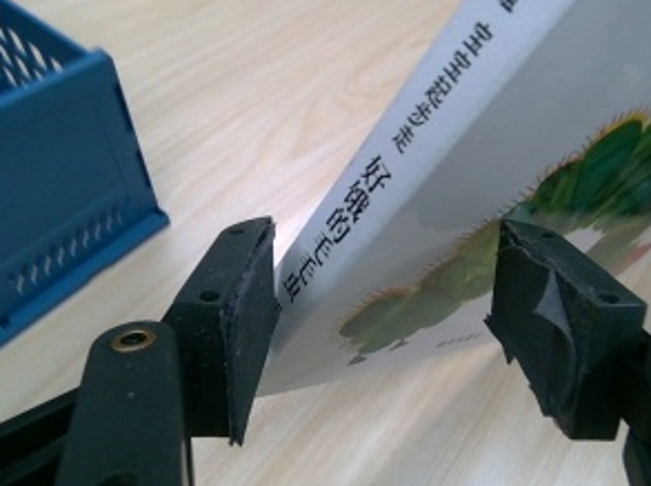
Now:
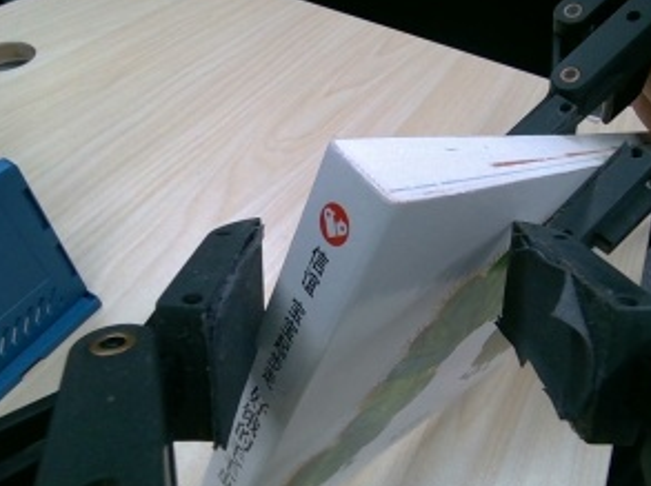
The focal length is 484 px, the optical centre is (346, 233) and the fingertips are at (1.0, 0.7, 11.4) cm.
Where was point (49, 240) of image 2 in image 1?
[131, 146]
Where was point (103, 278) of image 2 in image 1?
[173, 197]
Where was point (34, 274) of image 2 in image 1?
[112, 177]
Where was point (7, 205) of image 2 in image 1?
[96, 99]
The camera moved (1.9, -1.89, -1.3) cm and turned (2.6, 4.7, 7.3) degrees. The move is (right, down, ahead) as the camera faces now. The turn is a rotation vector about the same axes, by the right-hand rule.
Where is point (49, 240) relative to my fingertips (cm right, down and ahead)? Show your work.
In image 1: (131, 146)
Lens distortion: small
With the camera's turn undone = (131, 146) rotated by (-2.6, -4.7, -7.3) degrees = (75, 197)
Shift in y = 197 - 240 = -43 px
Pixels from centre = 197 - 233 = -36 px
Depth = (focal length · move down - pixels from centre · move ahead) / shift = (484 · (-1.89) - (-36) · (-1.3)) / (-43) = (-914.76 - 46.8) / (-43) = -961.56 / (-43) = 22.4 cm
Right of the camera = (x - centre x) · depth / focal length = (49 - 346) · 22.4 / 484 = -13.7 cm
Down from the camera = (y - centre y) · depth / focal length = (240 - 233) · 22.4 / 484 = 0.3 cm
From the fingertips = (right, down, depth) - fingertips = (-13.7, 0.3, 22.4) - (1.0, 0.7, 11.4) = (-14.7, -0.4, 11.0) cm
Between the fingers? no
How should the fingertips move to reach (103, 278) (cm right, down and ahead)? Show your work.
In image 1: (173, 197)
Lens distortion: small
With the camera's turn undone = (173, 197) rotated by (-2.6, -4.7, -7.3) degrees = (125, 244)
Shift in y = 244 - 278 = -34 px
Pixels from centre = 244 - 233 = 11 px
Depth = (focal length · move down - pixels from centre · move ahead) / shift = (484 · (-1.89) - 11 · (-1.3)) / (-34) = (-914.76 - (-14.3)) / (-34) = -900.46 / (-34) = 26.5 cm
Right of the camera = (x - centre x) · depth / focal length = (103 - 346) · 26.5 / 484 = -13.3 cm
Down from the camera = (y - centre y) · depth / focal length = (278 - 233) · 26.5 / 484 = 2.5 cm
From the fingertips = (right, down, depth) - fingertips = (-13.3, 2.5, 26.5) - (1.0, 0.7, 11.4) = (-14.3, 1.8, 15.1) cm
Between the fingers? no
